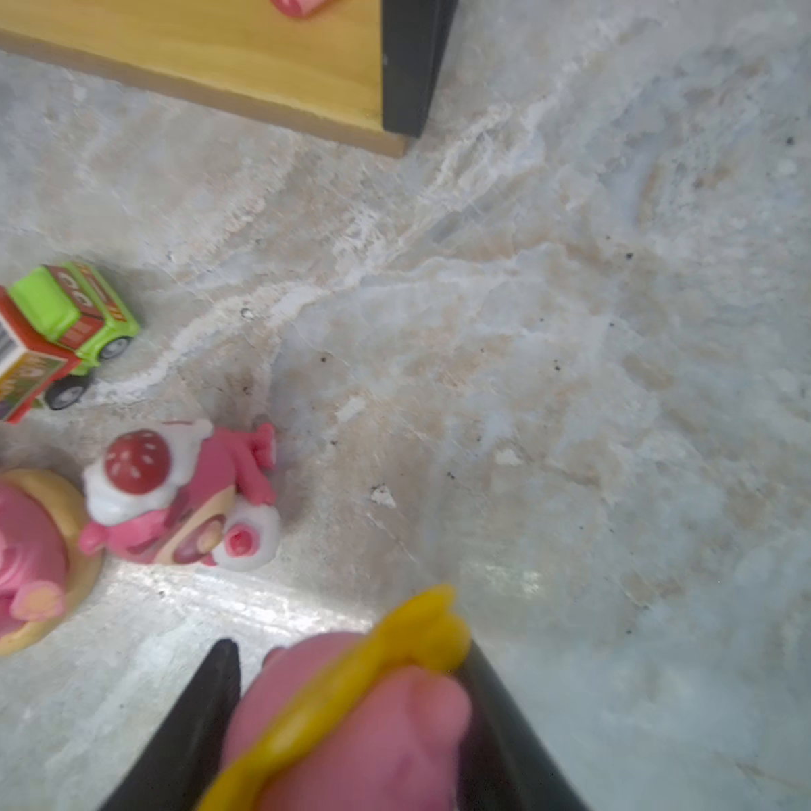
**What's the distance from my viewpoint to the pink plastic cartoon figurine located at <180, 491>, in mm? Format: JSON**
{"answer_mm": 102}

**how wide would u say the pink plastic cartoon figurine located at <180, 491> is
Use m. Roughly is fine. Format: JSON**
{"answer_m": 0.03}

